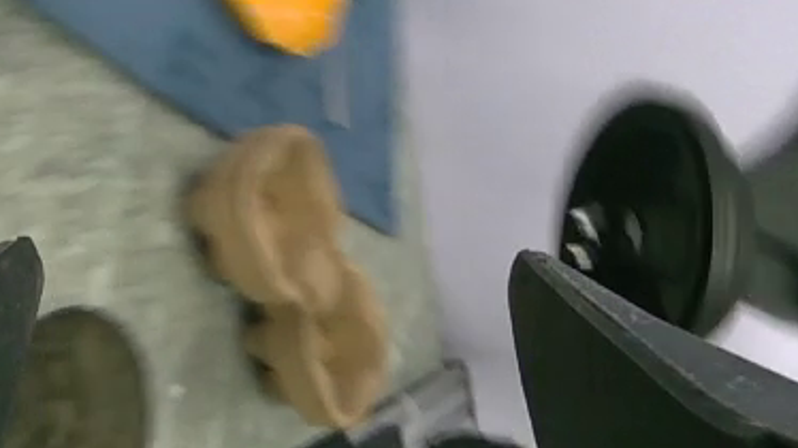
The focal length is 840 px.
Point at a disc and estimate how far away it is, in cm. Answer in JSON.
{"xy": [656, 231], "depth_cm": 23.4}
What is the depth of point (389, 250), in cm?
82.6
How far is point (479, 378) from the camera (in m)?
0.924
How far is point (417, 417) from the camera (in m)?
0.813
